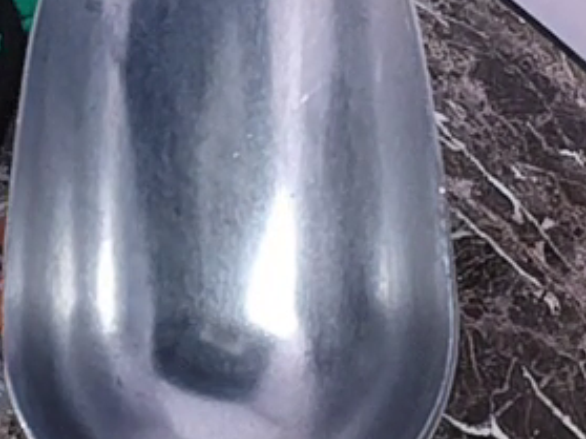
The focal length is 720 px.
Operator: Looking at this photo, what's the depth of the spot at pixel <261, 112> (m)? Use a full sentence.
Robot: Seen from the camera, the spot at pixel <261, 112> lies at a depth of 0.105 meters.
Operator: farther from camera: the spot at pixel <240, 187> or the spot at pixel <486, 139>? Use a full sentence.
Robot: Given the spot at pixel <240, 187> and the spot at pixel <486, 139>, the farther one from the lens is the spot at pixel <486, 139>.
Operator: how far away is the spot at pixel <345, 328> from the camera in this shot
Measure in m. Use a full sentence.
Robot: From where the picture was taken, the spot at pixel <345, 328> is about 0.101 meters away.
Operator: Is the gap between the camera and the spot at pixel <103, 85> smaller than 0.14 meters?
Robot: Yes.
